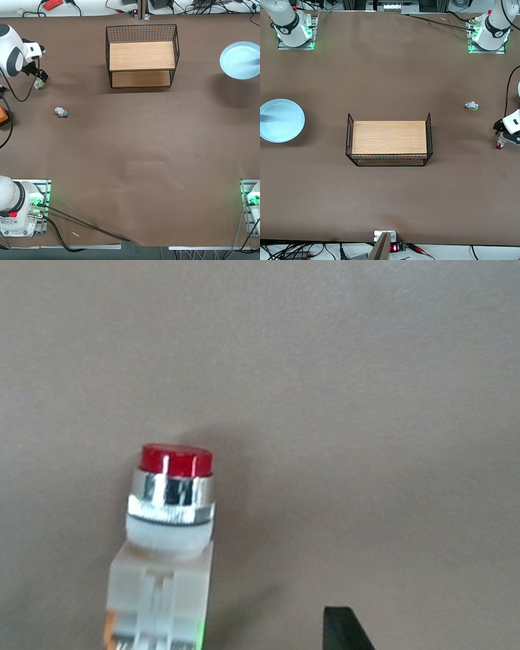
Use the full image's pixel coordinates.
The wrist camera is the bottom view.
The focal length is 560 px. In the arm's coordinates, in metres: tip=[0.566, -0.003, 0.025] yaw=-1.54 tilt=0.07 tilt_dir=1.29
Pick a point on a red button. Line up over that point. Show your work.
Red button: pixel (165, 563)
Going straight down, the gripper lands at: (165, 609)
Offset right in the image ≈ -0.001 m
Offset up in the image ≈ 0.013 m
Image right, in the arm's axes = (cos(yaw), sin(yaw)) = (cos(-1.54), sin(-1.54)) = (0.031, -1.000)
Image up, in the arm's axes = (-sin(yaw), cos(yaw)) = (1.000, 0.031)
Move = offset right × image right + offset up × image up = -0.001 × (0.031, -1.000) + 0.013 × (1.000, 0.031) = (0.013, 0.001) m
Goal = tip + move = (0.566, -0.003) + (0.013, 0.001) = (0.579, -0.002) m
Length of the move = √(0.013² + 0.001²) = 0.013 m
Already lined up (within 0.02 m)? 0.013 < 0.02, so yes
